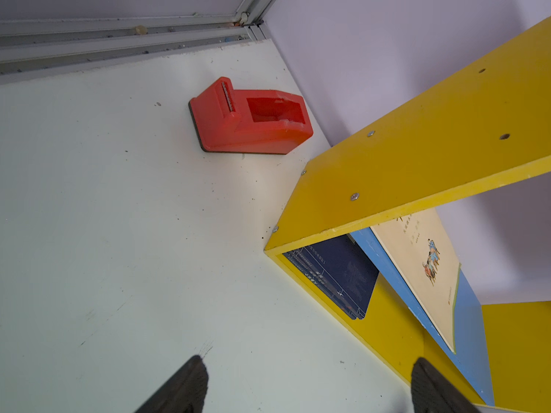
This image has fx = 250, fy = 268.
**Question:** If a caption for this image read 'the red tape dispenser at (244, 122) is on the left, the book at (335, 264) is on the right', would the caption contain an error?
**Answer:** no

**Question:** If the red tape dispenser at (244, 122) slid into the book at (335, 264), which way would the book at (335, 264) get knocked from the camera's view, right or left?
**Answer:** right

